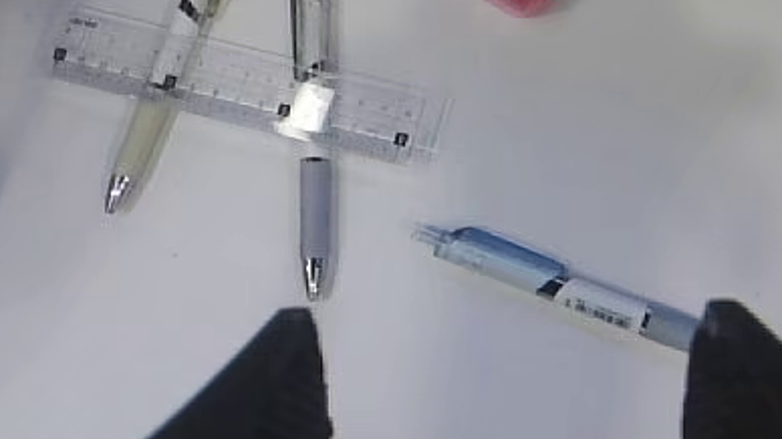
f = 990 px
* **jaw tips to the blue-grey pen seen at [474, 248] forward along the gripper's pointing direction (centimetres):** 23
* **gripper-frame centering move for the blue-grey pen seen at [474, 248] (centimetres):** left 1, down 13
